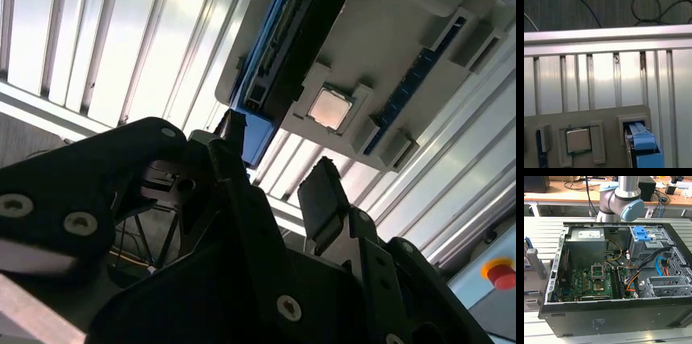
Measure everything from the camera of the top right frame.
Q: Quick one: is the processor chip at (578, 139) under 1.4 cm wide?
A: No
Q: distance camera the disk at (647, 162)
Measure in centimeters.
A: About 17.1 cm
